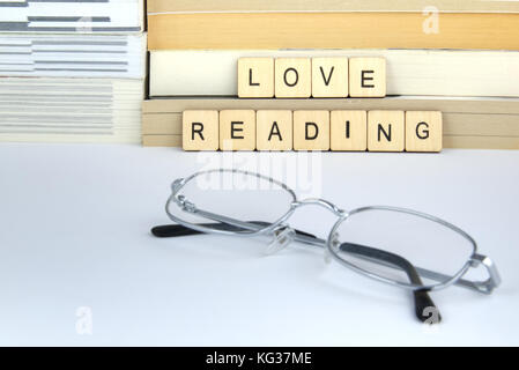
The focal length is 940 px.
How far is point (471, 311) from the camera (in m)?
0.302
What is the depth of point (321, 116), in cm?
50.8
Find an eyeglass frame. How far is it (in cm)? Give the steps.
Position in the image: (332, 234)
Endpoints: (172, 194), (498, 275)
Size in pixels = √((498 − 172)² + (275 − 194)²) = 336 px
Real size ≈ 11.1 cm
Distance = focal length × real size / size in pixels = 940 × 11.1 / 336 = 31.1 cm
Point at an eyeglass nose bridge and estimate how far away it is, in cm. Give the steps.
Position in the image: (321, 205)
Endpoints: (294, 201), (347, 213)
Size in pixels = √((347 − 294)² + (213 − 201)²) = 54 px
Real size ≈ 2.0 cm
Distance = focal length × real size / size in pixels = 940 × 2.0 / 54 = 34.8 cm
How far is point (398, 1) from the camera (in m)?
0.516
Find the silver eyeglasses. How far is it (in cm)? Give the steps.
Position in the image: (346, 242)
Endpoints: (172, 193), (498, 276)
Size in pixels = √((498 − 172)² + (276 − 193)²) = 336 px
Real size ≈ 12.3 cm
Distance = focal length × real size / size in pixels = 940 × 12.3 / 336 = 34.4 cm
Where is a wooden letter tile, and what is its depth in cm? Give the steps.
Position in the image: (386, 131)
Endpoints: (385, 111), (386, 150)
Size in pixels = √((386 − 385)² + (150 − 111)²) = 39 px
Real size ≈ 2.1 cm
Distance = focal length × real size / size in pixels = 940 × 2.1 / 39 = 50.6 cm
